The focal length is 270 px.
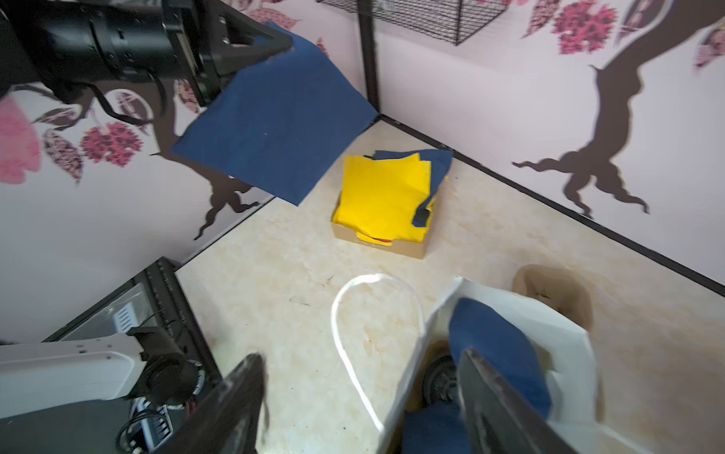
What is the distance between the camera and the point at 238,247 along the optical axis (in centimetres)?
65.4

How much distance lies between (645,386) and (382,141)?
2.295 feet

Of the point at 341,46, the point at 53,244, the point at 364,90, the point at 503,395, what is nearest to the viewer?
the point at 503,395

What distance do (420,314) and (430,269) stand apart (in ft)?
0.30

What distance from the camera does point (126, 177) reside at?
0.53 metres

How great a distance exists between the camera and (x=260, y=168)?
290mm

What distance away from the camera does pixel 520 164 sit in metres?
0.65

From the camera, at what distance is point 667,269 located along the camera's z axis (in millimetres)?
502

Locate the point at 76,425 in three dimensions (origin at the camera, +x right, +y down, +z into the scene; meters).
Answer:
(-0.501, 0.325, 0.484)

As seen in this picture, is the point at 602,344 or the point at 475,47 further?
the point at 475,47

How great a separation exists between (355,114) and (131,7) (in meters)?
0.22

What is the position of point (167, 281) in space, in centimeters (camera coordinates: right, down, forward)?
(-45.3, 11.8, 62.4)

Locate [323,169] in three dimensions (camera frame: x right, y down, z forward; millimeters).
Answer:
(-50, -68, 333)

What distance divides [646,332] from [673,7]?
17.67 inches

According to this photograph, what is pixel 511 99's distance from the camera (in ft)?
1.89

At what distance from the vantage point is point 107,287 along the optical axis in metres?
0.62

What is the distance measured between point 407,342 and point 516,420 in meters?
0.45

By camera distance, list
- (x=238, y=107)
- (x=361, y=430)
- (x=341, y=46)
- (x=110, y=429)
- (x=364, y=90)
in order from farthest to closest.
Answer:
(x=364, y=90) > (x=341, y=46) > (x=110, y=429) > (x=361, y=430) > (x=238, y=107)

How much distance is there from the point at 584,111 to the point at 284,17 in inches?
25.13

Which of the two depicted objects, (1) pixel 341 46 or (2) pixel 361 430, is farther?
(1) pixel 341 46

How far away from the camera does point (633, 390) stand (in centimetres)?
41.5

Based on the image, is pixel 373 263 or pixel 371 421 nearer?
pixel 371 421

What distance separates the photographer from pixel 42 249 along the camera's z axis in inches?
19.81
